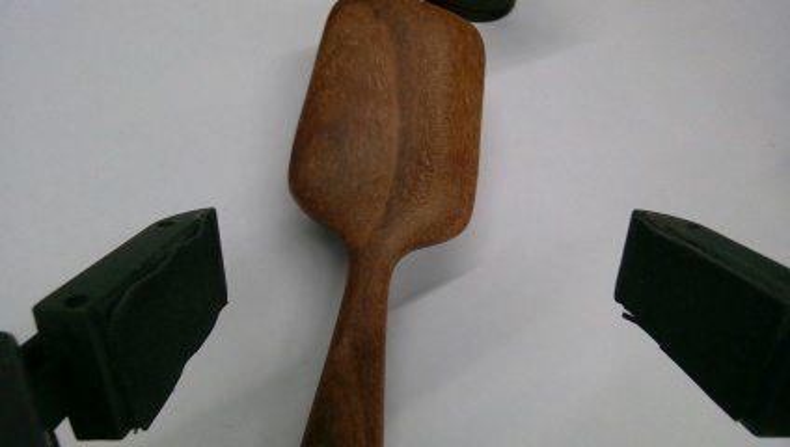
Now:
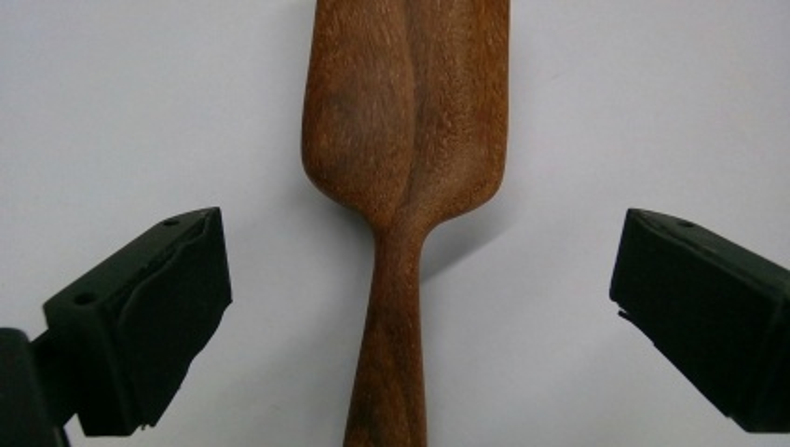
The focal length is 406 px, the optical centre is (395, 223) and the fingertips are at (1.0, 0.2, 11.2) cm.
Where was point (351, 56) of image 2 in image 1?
[345, 95]
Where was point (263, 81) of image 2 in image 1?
[257, 112]
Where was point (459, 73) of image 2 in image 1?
[439, 121]
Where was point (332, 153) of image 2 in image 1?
[318, 175]
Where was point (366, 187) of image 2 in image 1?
[346, 208]
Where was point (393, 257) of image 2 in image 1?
[365, 275]
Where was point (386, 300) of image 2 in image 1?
[355, 317]
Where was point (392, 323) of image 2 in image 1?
[358, 339]
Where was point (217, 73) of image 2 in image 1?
[215, 100]
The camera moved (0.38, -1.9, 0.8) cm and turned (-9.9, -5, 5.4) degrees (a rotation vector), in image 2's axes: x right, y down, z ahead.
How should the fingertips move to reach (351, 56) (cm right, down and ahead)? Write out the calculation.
Same point in image 1: (345, 95)
Lens distortion: small
Corrected for the turn = (345, 95) rotated by (9.9, 5, -5.4) degrees = (362, 18)
Parallax in y = 18 − 56 = -38 px
Pixels from centre = 18 − 223 = -205 px
Depth = (focal length × move down − pixels from centre × move ahead) / parallax = (406 × (-1.9) − (-205) × 0.8) / (-38) = (-771.4 − (-164)) / (-38) = -607.4 / (-38) = 16.0 cm
Right of the camera = (x − centre x) × depth / focal length = (351 − 395) × 16.0 / 406 = -1.7 cm
Down from the camera = (y − centre y) × depth / focal length = (56 − 223) × 16.0 / 406 = -6.6 cm
Offset = (right, down, depth) − fingertips = (-1.7, -6.6, 16.0) − (1.0, 0.2, 11.2) = (-2.7, -6.8, 4.8) cm
Between the fingers? no
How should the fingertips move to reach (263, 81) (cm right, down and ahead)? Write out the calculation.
Same point in image 1: (257, 112)
Lens distortion: small
Corrected for the turn = (257, 112) rotated by (9.9, 5, -5.4) degrees = (275, 49)
Parallax in y = 49 − 81 = -32 px
Pixels from centre = 49 − 223 = -174 px
Depth = (focal length × move down − pixels from centre × move ahead) / parallax = (406 × (-1.9) − (-174) × 0.8) / (-32) = (-771.4 − (-139.2)) / (-32) = -632.2 / (-32) = 19.8 cm
Right of the camera = (x − centre x) × depth / focal length = (263 − 395) × 19.8 / 406 = -6.4 cm
Down from the camera = (y − centre y) × depth / focal length = (81 − 223) × 19.8 / 406 = -6.9 cm
Offset = (right, down, depth) − fingertips = (-6.4, -6.9, 19.8) − (1.0, 0.2, 11.2) = (-7.4, -7.1, 8.6) cm
Between the fingers? no
